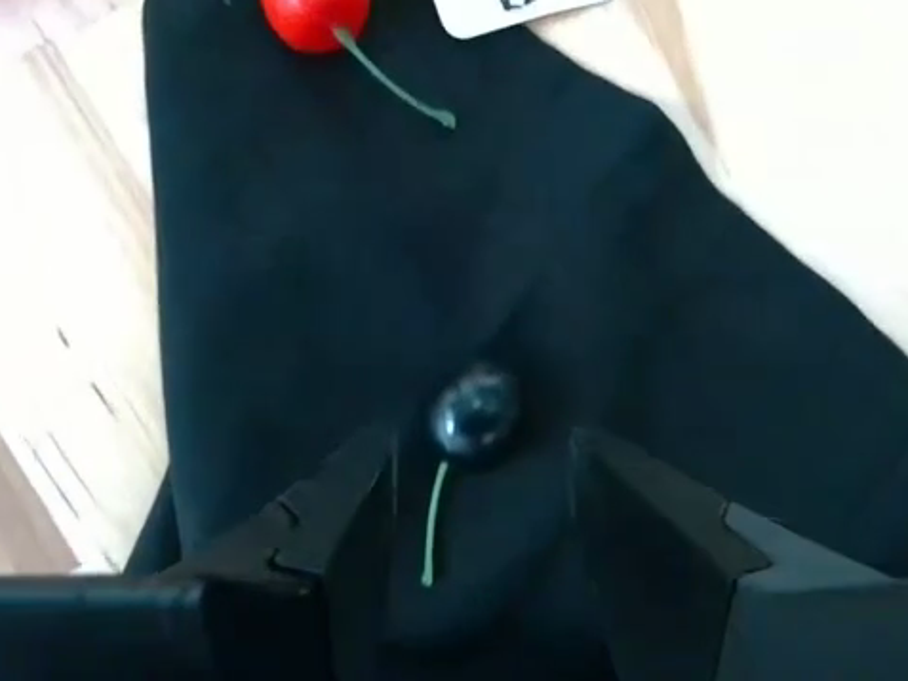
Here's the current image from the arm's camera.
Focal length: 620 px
is the dark ball thinner than 0.05 m across
Answer:
Yes.
Please compute the straight-line distance between the dark ball seen at 476,408 and the green stem seen at 442,115. Use a full sentence.
Answer:
The green stem seen at 442,115 lies at a distance from the dark ball seen at 476,408 of about 0.071 m.
